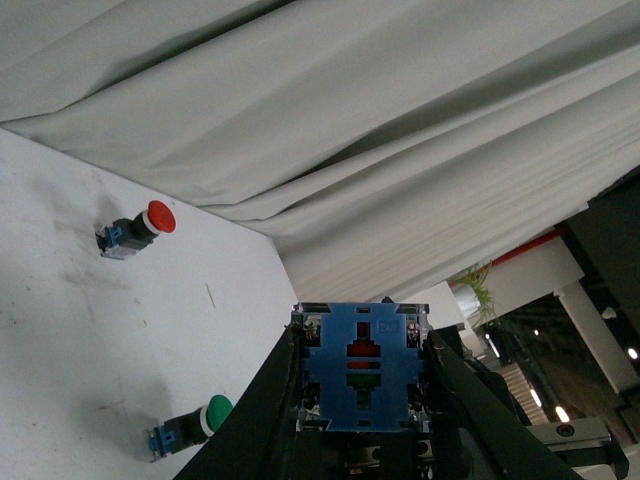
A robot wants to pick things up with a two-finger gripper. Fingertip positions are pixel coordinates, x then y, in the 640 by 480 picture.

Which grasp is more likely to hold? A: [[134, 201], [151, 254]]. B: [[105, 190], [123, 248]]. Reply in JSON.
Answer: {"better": "A", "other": "misses"}

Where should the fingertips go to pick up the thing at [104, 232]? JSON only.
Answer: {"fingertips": [[135, 205], [149, 249]]}

